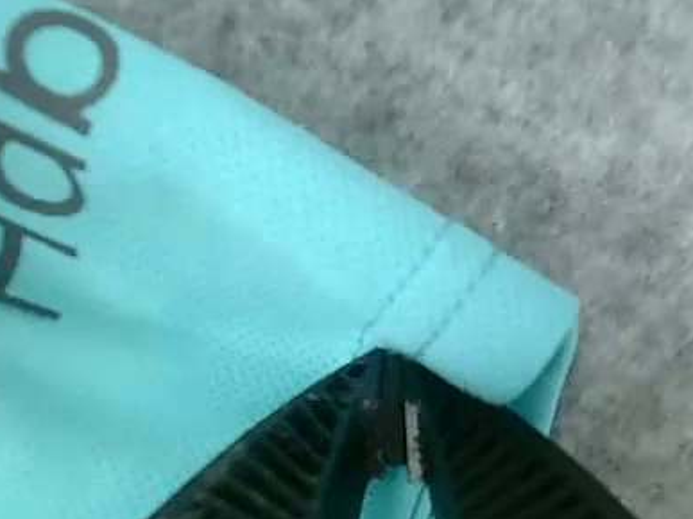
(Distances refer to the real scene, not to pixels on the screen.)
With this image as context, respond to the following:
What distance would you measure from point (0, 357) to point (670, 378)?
103mm

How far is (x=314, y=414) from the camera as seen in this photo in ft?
0.379

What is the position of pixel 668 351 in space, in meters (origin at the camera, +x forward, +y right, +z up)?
(0.124, 0.051, -0.015)

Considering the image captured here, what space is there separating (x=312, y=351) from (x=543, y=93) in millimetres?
51

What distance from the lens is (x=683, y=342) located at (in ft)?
0.406

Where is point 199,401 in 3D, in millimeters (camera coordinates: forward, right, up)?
(126, -22, -22)

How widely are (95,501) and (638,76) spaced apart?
0.339 ft

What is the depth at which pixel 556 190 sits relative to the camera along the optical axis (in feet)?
0.385

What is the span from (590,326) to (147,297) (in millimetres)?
67

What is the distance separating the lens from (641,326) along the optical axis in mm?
123

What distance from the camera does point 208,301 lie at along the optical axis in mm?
122

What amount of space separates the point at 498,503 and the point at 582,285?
4.0cm

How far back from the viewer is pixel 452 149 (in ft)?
0.381

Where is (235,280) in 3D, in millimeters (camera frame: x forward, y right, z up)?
(120, -16, -3)

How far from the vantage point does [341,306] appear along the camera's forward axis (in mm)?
120

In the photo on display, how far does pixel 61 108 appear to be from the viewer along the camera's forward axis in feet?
0.372

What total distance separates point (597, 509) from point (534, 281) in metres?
0.035

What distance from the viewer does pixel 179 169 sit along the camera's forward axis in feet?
0.376
